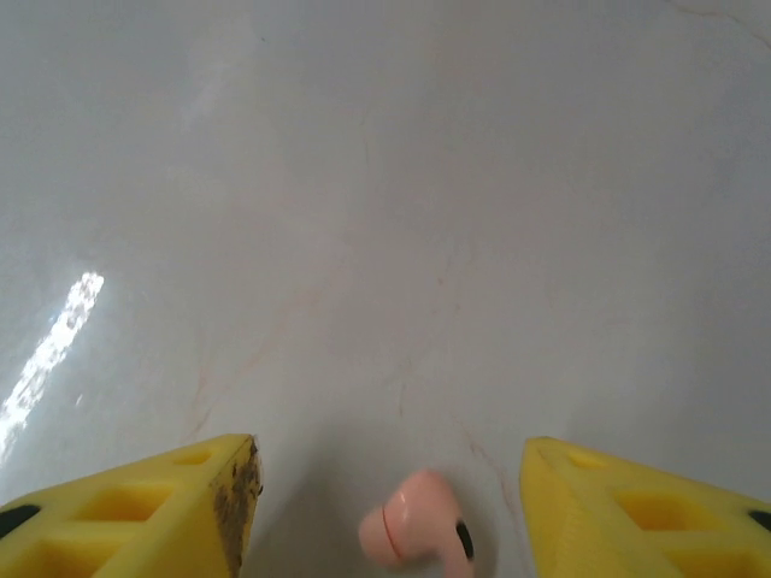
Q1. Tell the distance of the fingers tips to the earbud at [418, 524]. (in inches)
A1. I estimate 0.6 inches.

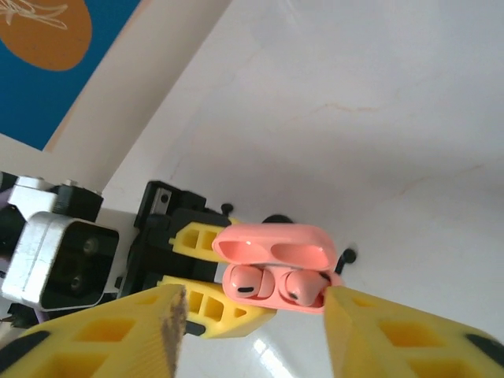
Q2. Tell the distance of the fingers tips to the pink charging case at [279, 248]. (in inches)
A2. I estimate 2.0 inches.

